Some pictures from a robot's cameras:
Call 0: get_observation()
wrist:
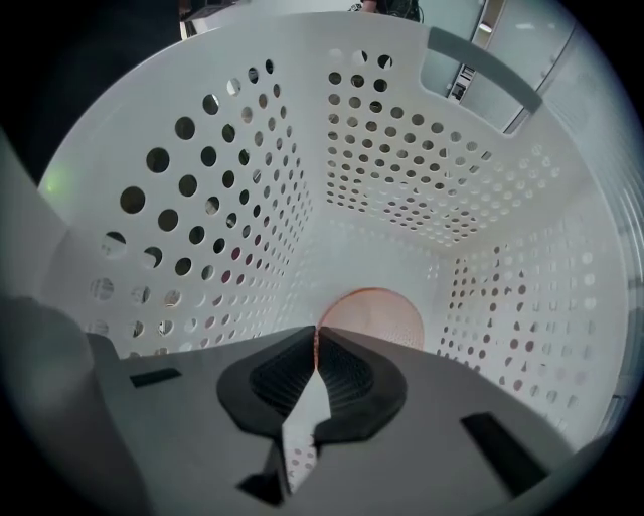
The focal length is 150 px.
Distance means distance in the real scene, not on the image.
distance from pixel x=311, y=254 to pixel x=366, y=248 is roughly 3 inches
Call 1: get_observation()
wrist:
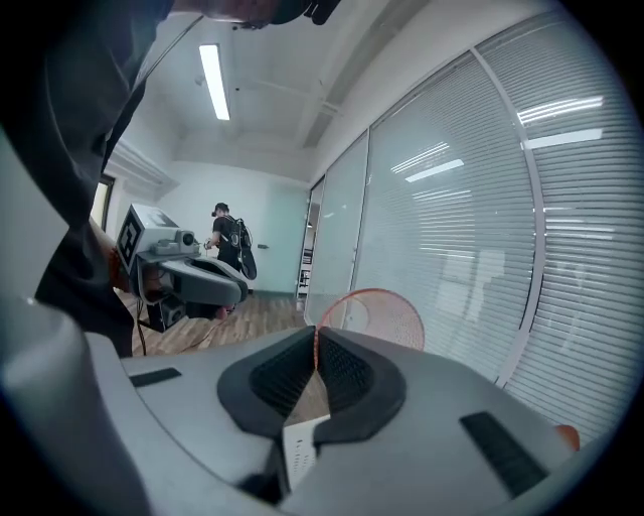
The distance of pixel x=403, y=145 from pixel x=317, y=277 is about 67 inches.
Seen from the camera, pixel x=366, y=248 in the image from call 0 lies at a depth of 9 inches.
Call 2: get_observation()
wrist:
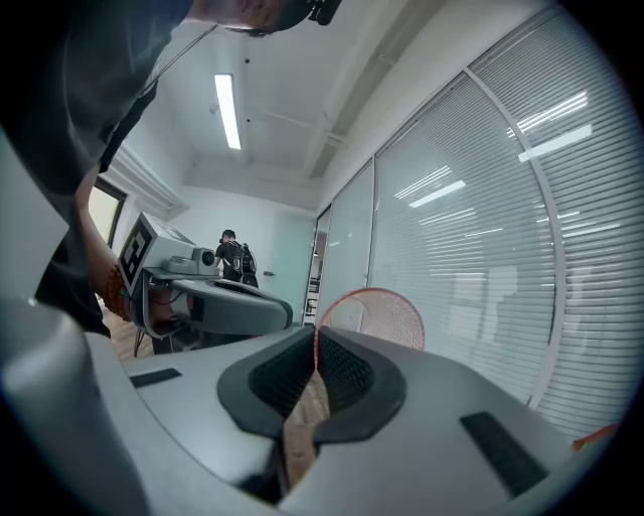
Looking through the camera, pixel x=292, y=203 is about 126 inches away.
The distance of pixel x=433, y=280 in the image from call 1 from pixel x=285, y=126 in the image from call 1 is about 138 inches.
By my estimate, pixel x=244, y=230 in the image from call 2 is 112 inches from the camera.
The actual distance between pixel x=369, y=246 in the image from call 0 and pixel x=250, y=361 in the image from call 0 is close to 8 inches.
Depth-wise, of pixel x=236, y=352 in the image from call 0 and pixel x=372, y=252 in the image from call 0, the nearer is pixel x=236, y=352 in the image from call 0.
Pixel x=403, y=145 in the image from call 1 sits 33 inches from the camera.
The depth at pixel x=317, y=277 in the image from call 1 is 80 inches.
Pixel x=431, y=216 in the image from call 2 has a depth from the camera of 28 inches.
